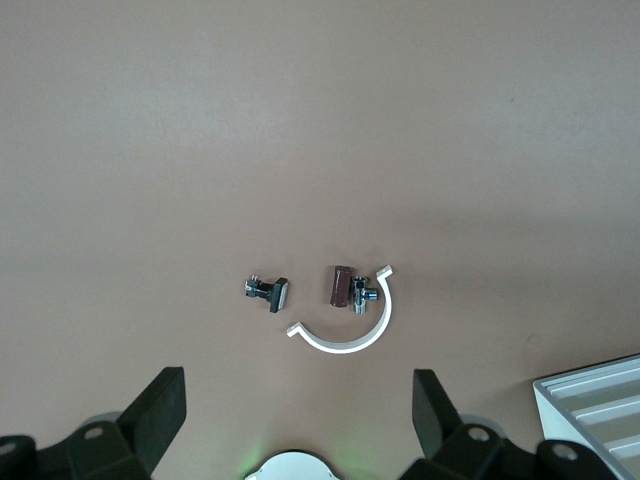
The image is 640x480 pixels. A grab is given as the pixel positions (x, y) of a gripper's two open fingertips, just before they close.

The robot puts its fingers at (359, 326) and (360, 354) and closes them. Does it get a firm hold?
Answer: Yes

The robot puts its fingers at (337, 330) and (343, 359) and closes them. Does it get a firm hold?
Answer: Yes

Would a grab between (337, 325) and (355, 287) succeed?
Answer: No

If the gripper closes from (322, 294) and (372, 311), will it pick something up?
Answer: Yes

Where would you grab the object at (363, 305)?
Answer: [[341, 308], [359, 270]]

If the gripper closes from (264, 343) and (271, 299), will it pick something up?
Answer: No

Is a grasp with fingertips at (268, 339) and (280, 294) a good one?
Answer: No

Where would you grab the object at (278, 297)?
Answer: [[273, 268], [276, 318]]

